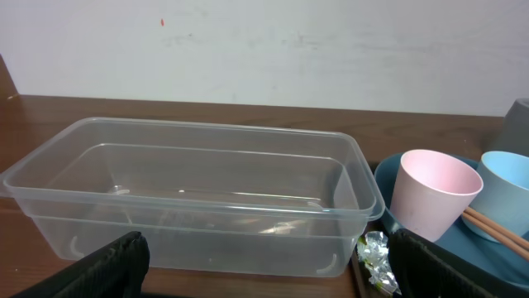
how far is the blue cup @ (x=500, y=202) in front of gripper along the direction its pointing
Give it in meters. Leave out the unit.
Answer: 0.151
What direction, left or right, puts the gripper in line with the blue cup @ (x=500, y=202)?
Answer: right
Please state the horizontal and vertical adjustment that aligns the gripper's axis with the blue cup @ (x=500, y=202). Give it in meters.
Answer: 0.240 right, 0.096 down
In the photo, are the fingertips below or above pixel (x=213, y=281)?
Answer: above
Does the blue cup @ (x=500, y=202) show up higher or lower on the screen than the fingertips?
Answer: higher
